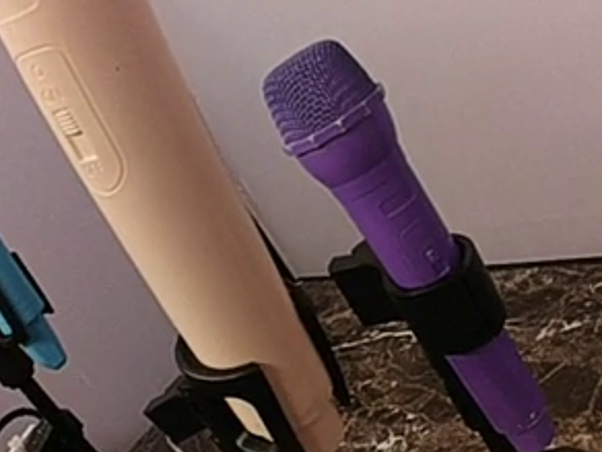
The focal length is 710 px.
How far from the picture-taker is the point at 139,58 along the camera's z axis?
0.482ft

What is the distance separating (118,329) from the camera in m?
0.933

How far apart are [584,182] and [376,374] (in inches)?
11.06

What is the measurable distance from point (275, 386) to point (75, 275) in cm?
76.7

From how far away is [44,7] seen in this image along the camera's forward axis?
13.4 centimetres

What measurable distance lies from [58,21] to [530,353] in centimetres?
54.1

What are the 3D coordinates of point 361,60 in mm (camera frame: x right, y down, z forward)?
(62, -172, 722)

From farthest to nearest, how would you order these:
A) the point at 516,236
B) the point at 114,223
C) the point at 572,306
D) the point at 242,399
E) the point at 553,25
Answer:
the point at 516,236 → the point at 572,306 → the point at 553,25 → the point at 242,399 → the point at 114,223

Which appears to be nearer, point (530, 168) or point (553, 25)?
point (553, 25)

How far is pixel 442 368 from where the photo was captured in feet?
1.162

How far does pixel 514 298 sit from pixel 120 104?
0.592 metres

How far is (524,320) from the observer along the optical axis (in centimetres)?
63.7

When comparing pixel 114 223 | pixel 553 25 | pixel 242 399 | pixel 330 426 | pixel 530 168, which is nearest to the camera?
pixel 114 223

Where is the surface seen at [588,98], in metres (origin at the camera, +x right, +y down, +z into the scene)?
(0.251, -0.114, 0.578)

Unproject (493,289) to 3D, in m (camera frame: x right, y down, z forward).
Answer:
(0.087, 0.029, 0.312)

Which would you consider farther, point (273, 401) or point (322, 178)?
point (322, 178)

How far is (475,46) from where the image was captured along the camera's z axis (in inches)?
24.50

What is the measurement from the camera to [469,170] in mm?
721

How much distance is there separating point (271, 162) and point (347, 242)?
0.147m

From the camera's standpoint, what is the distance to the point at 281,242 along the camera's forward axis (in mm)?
1038

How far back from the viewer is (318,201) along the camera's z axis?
3.015 feet

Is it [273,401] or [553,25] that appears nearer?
[273,401]

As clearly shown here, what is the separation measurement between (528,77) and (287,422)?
498mm
